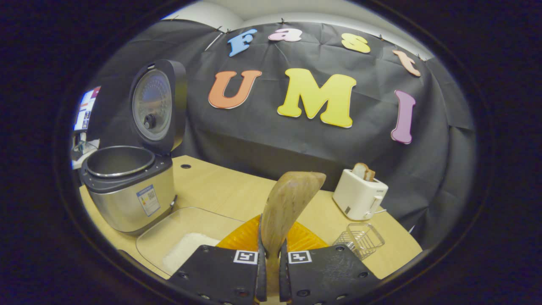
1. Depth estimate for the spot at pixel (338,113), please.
52.0 centimeters or so.
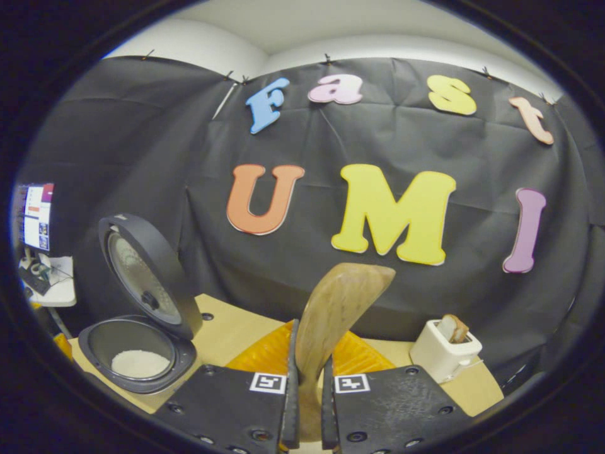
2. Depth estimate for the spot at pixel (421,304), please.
49.7 centimeters or so.
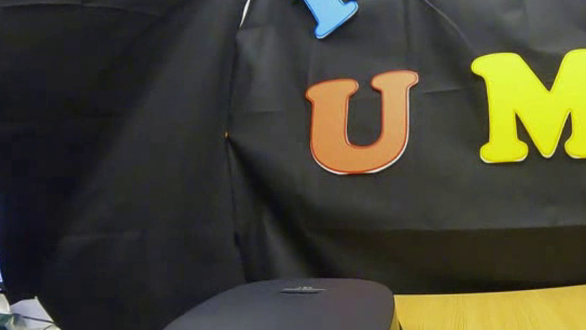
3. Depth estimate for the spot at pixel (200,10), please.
99.4 centimeters or so.
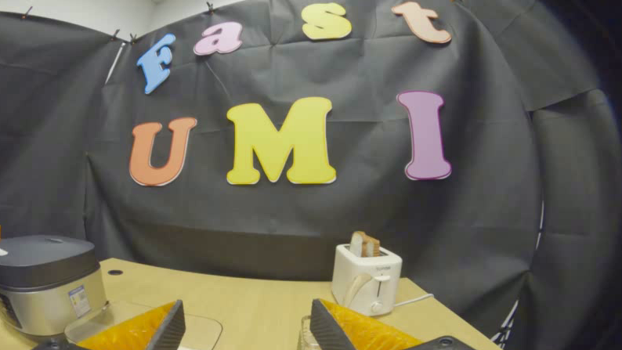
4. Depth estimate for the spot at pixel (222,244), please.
77.7 centimeters or so.
